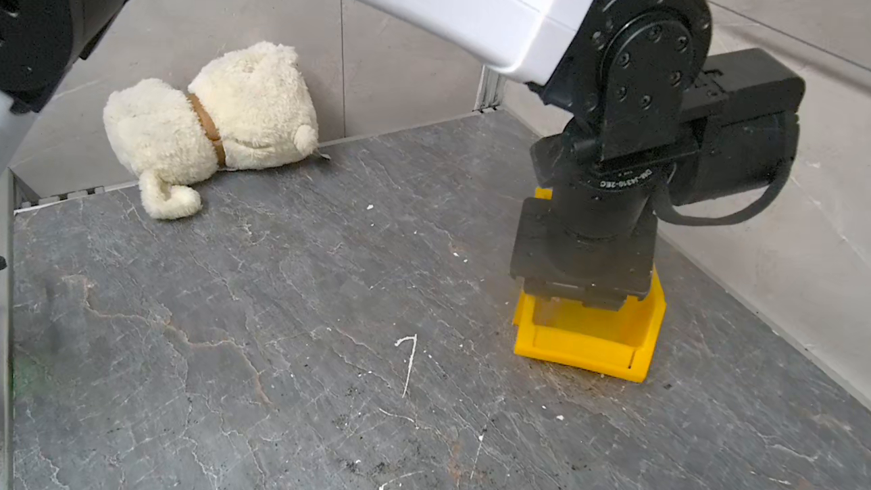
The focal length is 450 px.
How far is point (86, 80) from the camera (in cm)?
53.0
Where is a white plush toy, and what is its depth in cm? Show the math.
Pixel: (244, 123)
Opposite edges: (121, 162), (310, 100)
Span in the image = sqrt((310 - 121)^2 + (162 - 100)^2) = 199 px
Real span: about 22.2 cm
Depth = focal length * real span / span in the image = 450 * 22.2 / 199 = 50.2 cm
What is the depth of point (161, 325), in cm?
43.2
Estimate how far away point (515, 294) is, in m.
0.50
